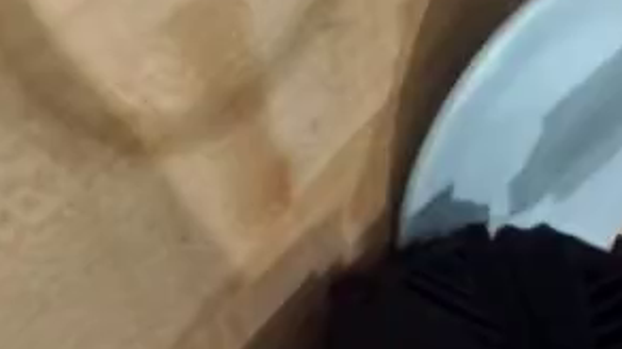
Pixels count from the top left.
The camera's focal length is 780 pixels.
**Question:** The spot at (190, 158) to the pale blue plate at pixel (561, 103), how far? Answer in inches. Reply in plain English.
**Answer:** Estimated: 4.5 in.

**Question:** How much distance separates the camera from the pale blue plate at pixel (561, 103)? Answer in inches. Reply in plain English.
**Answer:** Roughly 7.6 in from the viewpoint.

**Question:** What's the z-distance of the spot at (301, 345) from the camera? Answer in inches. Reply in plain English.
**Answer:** Roughly 6.1 in from the viewpoint.

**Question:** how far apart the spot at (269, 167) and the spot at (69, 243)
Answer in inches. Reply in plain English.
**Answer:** The distance is about 1.7 in.

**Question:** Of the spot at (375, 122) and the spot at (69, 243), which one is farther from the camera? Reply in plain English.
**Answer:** The spot at (375, 122) is deeper.

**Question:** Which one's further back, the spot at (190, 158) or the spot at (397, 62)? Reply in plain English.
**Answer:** The spot at (397, 62) is deeper.

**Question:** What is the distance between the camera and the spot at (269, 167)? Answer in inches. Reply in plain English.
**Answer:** Maybe 5.2 in.

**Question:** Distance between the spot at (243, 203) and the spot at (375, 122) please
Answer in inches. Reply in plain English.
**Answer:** 1.9 in

